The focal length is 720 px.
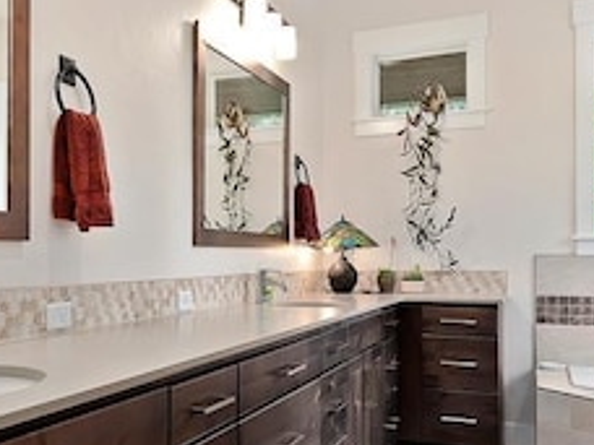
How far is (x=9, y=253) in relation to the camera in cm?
185

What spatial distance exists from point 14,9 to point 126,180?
743mm

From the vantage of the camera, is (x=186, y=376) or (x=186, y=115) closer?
(x=186, y=376)

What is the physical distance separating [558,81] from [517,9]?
49cm

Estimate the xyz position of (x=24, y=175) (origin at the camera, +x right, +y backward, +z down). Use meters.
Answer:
(-0.76, -1.90, -0.13)

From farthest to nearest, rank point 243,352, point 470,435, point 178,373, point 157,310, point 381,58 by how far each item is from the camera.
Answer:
point 381,58
point 470,435
point 157,310
point 243,352
point 178,373

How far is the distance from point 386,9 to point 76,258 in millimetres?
3185

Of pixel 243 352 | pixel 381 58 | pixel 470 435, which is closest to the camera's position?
pixel 243 352

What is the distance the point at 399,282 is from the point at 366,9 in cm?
173

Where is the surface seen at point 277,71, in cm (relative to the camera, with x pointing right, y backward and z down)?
(-14, -396, -80)

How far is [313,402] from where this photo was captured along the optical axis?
2.50m

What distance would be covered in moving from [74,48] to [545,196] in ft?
9.98

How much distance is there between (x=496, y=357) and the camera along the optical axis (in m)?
3.92

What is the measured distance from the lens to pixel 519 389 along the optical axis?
173 inches

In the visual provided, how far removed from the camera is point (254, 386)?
1.95 meters

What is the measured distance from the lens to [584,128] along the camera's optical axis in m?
4.36

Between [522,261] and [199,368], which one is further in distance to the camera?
[522,261]

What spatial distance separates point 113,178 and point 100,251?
10.6 inches

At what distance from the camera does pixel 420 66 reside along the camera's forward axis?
470 cm

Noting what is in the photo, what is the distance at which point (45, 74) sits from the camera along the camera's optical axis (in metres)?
2.03

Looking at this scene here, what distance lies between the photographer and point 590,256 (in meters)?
4.29

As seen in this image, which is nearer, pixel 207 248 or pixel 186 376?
pixel 186 376

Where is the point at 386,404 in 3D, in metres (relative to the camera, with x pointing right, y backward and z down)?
(0.43, -3.82, 0.95)
